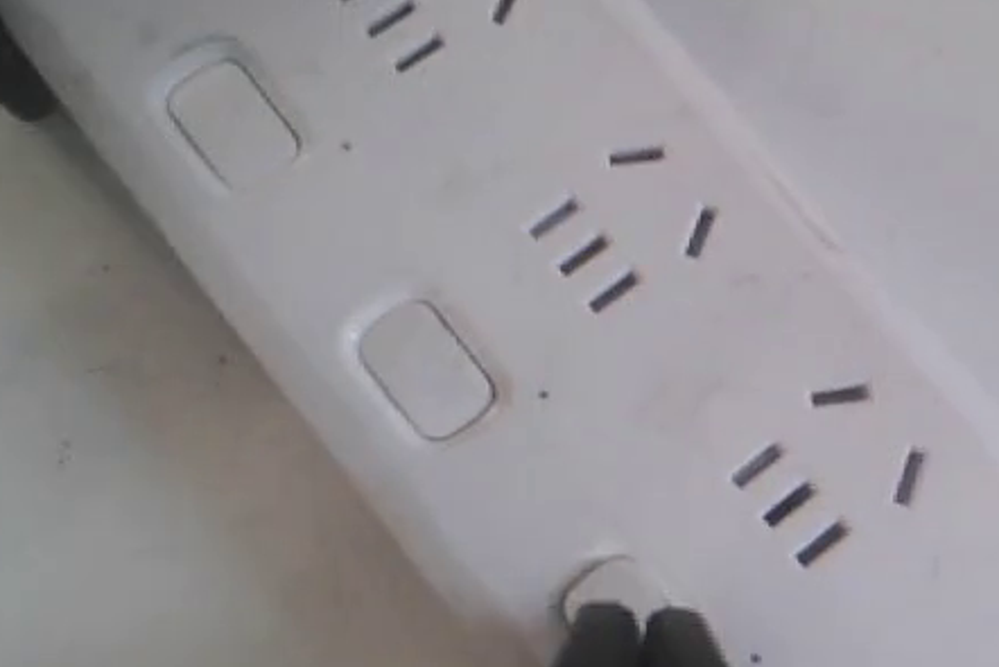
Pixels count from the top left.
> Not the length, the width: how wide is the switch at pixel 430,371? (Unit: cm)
1.2 centimeters.
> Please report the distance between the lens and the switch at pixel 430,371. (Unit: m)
0.141 meters.
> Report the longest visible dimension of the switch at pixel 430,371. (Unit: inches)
0.7 inches.
